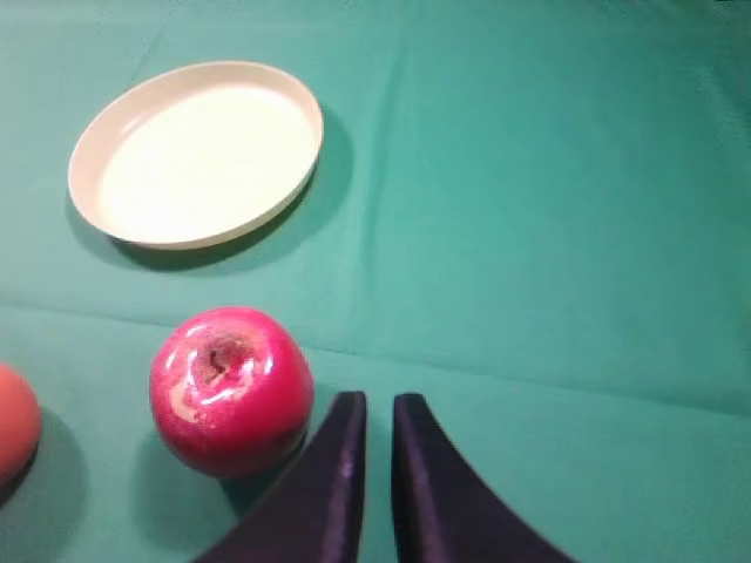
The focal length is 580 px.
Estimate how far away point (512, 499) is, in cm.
28.3
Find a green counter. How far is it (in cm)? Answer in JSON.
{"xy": [563, 235], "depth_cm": 36.5}
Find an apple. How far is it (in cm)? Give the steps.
Pixel: (231, 389)
Endpoints: (205, 311), (258, 471)
Size in the image = √((258 - 205)² + (471 - 311)²) = 169 px
True size ≈ 7.9 cm
Distance = focal length × true size / size in the image = 580 × 7.9 / 169 = 27.1 cm
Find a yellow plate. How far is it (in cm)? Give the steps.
Pixel: (195, 153)
Endpoints: (68, 191), (323, 122)
Size in the image = √((323 - 68)² + (191 - 122)²) = 264 px
True size ≈ 18.5 cm
Distance = focal length × true size / size in the image = 580 × 18.5 / 264 = 40.6 cm
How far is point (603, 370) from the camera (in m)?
0.314
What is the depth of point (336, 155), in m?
0.428
